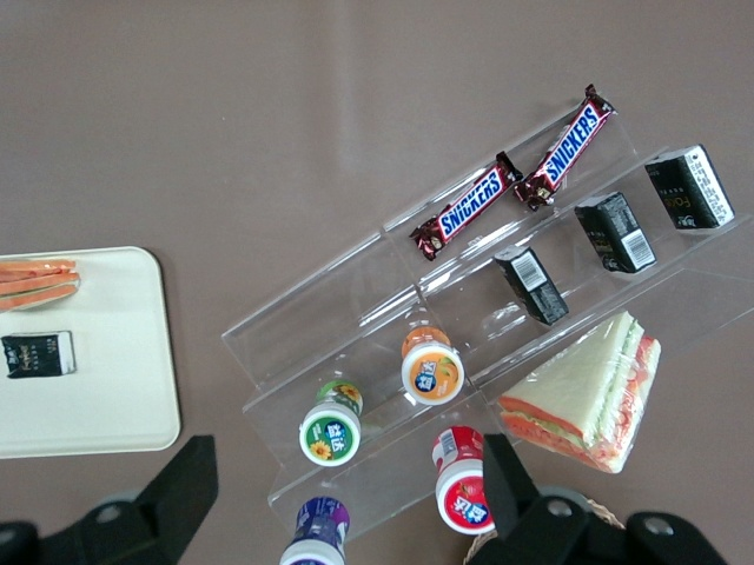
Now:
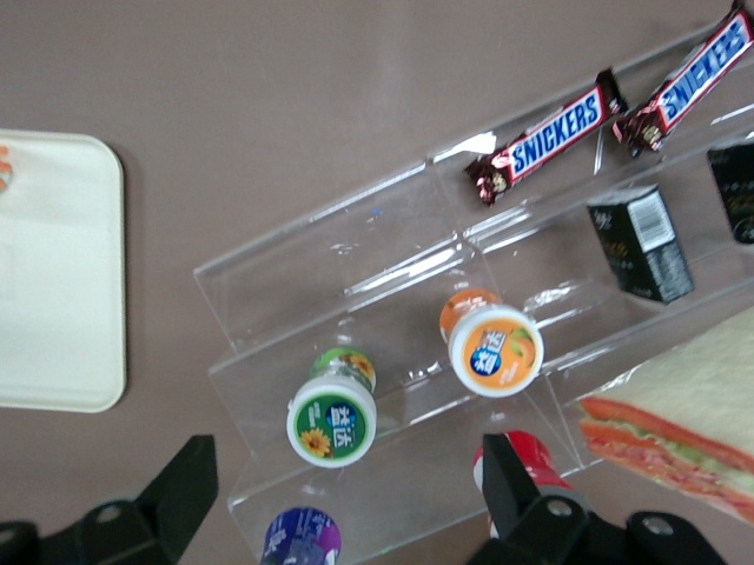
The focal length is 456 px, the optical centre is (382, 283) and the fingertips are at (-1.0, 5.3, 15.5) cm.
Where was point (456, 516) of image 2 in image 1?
[428, 490]
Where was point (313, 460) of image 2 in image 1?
[321, 463]
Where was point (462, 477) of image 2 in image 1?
[428, 462]
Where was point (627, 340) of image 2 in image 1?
[530, 352]
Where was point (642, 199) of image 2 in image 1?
[520, 256]
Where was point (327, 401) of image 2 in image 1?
[324, 421]
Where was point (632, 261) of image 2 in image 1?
[524, 297]
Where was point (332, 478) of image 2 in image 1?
[337, 474]
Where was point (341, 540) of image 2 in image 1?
[349, 516]
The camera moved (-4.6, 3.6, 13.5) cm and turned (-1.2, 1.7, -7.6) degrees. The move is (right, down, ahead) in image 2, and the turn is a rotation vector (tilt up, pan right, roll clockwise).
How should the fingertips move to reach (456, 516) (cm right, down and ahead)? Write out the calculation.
Match in image 1: (428, 490)
Lens distortion: small
Corrected for the turn = (428, 490) rotated by (1.2, -1.7, 7.6) degrees = (387, 482)
Shift in x = 387 - 456 = -69 px
Pixels from centre = 387 - 382 = 5 px
Depth = (focal length × move right - pixels from centre × move ahead) / shift = (456 × (-4.6) - 5 × 13.5) / (-69) = (-2097.6 - 67.5) / (-69) = -2165.1 / (-69) = 31.4 cm
Right of the camera ≈ 5.2 cm
Down from the camera ≈ 16.2 cm
Offset = (right, down, depth) - fingertips = (5.2, 16.2, 31.4) - (-1.0, 5.3, 15.5) = (6.2, 10.9, 15.9) cm
If I closed now, would that point be between the fingertips? no
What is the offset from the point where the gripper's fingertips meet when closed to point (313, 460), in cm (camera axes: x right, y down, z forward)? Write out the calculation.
Match in image 1: (321, 463)
Lens distortion: small
Corrected for the turn = (321, 463) rotated by (1.2, -1.7, 7.6) degrees = (285, 442)
Shift in x = 285 - 313 = -28 px
Pixels from centre = 285 - 382 = -97 px
Depth = (focal length × move right - pixels from centre × move ahead) / shift = (456 × (-4.6) - (-97) × 13.5) / (-28) = (-2097.6 - (-1309.5)) / (-28) = -788.1 / (-28) = 28.1 cm
Right of the camera ≈ -4.3 cm
Down from the camera ≈ 11.1 cm
Offset = (right, down, depth) - fingertips = (-4.3, 11.1, 28.1) - (-1.0, 5.3, 15.5) = (-3.3, 5.8, 12.6) cm
If I closed now, would that point be between the fingertips? no
